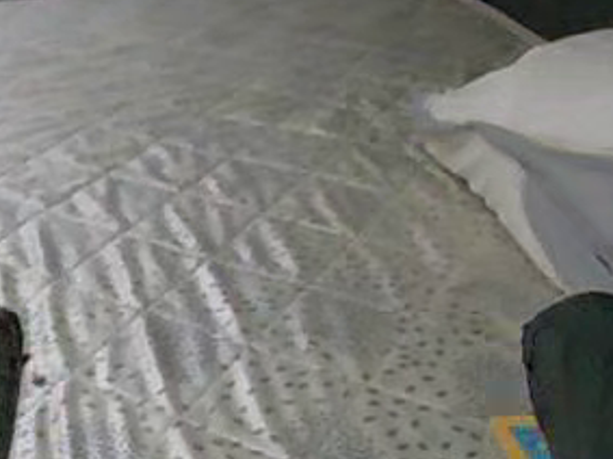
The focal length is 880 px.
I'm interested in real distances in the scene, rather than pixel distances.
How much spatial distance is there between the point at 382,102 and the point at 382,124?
0.203ft

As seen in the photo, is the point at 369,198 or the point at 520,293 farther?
the point at 369,198

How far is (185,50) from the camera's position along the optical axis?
1.246 metres

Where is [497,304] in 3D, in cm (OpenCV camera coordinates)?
(15.7, 6.3, 75.6)

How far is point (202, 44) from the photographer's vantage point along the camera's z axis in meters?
1.262

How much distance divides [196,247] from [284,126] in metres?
0.270

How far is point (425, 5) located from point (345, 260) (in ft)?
2.353

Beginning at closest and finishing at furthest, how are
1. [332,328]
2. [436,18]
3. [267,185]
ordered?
1. [332,328]
2. [267,185]
3. [436,18]

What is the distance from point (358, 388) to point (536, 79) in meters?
0.360

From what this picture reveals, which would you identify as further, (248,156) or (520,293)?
(248,156)

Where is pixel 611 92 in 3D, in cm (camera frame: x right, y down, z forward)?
(24.9, -11.2, 76.5)

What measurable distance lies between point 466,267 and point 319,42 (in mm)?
567

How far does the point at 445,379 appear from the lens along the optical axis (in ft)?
2.204

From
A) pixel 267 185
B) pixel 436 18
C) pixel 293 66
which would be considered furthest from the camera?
pixel 436 18

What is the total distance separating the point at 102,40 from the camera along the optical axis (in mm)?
1281

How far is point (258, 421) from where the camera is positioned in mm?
623

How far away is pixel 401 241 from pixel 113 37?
0.658 metres

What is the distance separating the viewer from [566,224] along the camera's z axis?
733 mm

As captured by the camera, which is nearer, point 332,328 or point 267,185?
point 332,328

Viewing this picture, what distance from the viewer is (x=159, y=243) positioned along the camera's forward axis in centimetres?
81.6

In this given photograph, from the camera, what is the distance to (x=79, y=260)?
0.788m

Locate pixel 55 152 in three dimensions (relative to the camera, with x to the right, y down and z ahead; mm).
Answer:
(-283, -86, 973)

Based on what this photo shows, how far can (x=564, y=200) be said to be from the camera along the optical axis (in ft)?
2.406
